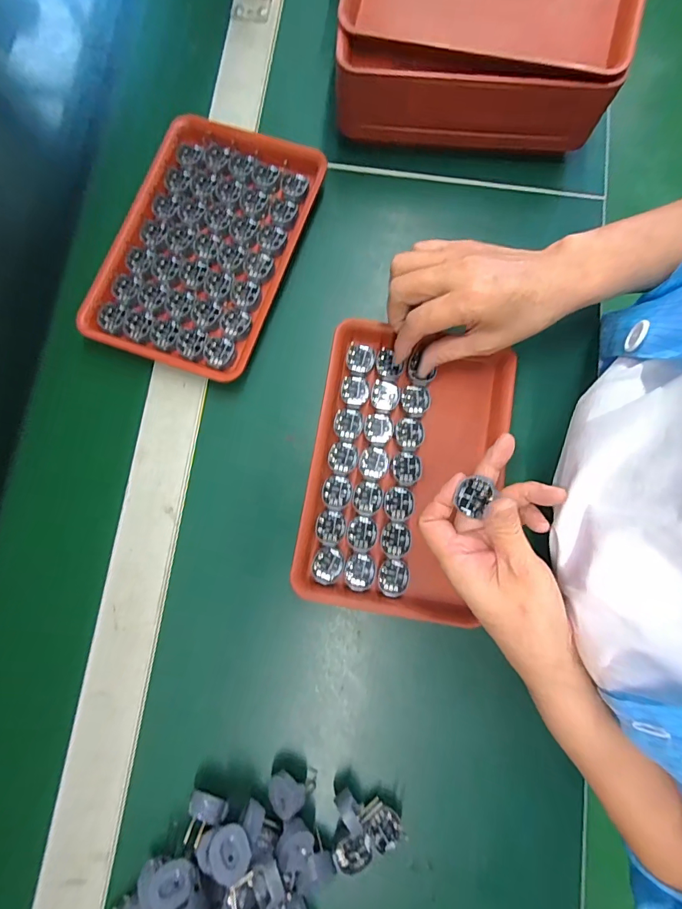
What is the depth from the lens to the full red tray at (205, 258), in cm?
37.9
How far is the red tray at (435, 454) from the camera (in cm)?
34.7
